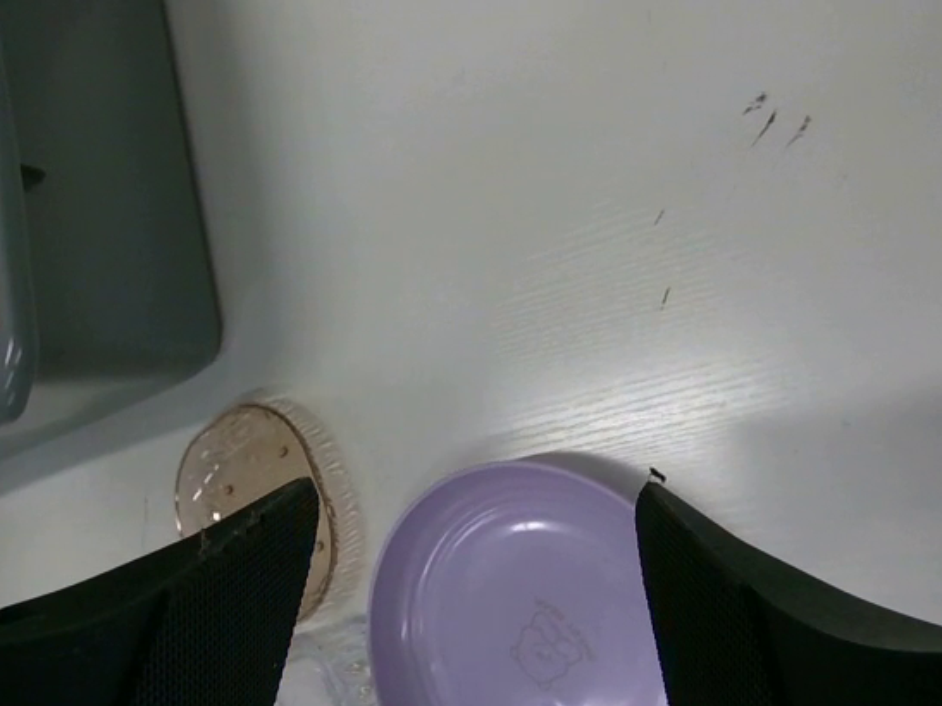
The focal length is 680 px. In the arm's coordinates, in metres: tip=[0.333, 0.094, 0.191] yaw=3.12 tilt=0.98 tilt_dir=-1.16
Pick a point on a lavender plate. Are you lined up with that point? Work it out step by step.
Lavender plate: at (519, 637)
Going straight down, the gripper lands at: (706, 447)
Error right in the image ≈ -0.094 m
Error up in the image ≈ -0.102 m
Image right, in the arm's axes = (cos(yaw), sin(yaw)) = (cos(3.12), sin(3.12)) = (-1.000, 0.022)
Image up, in the arm's axes = (-sin(yaw), cos(yaw)) = (-0.022, -1.000)
Move = error right · image right + error up · image up = -0.094 · (-1.000, 0.022) + (-0.102) · (-0.022, -1.000) = (0.096, 0.100) m
New position = tip + move = (0.333, 0.094) + (0.096, 0.100) = (0.429, 0.194) m
Length of the move = √(0.096² + 0.100²) = 0.139 m
Lined up (within 0.02 m)? 0.139 ≥ 0.02, so no
